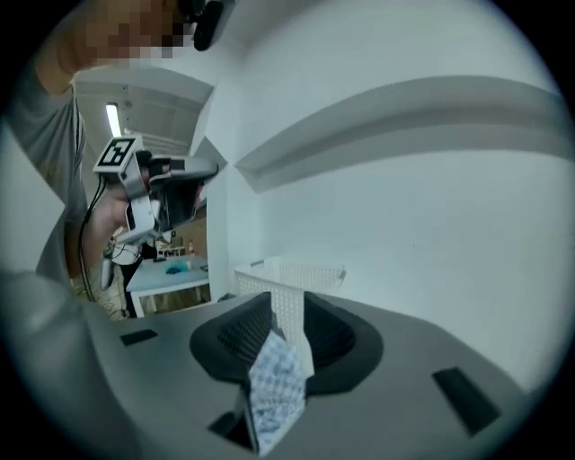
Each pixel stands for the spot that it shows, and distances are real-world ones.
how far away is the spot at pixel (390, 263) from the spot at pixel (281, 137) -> 61.1 centimeters
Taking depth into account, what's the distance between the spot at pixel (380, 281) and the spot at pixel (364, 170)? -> 38.2 centimeters
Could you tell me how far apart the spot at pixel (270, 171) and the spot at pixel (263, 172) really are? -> 6.3 centimeters
